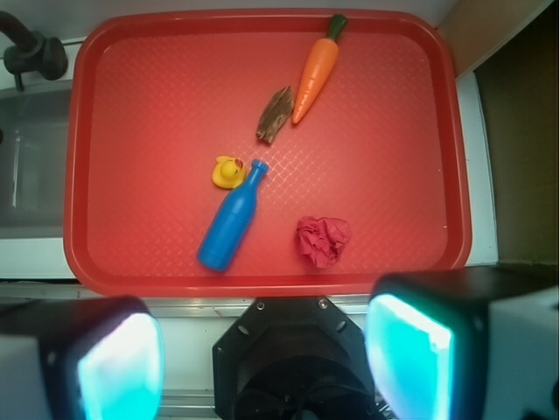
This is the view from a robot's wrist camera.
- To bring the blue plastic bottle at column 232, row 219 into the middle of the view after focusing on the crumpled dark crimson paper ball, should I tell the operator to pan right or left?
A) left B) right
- A)
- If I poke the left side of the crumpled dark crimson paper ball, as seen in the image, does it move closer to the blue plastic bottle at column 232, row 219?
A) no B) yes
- A)
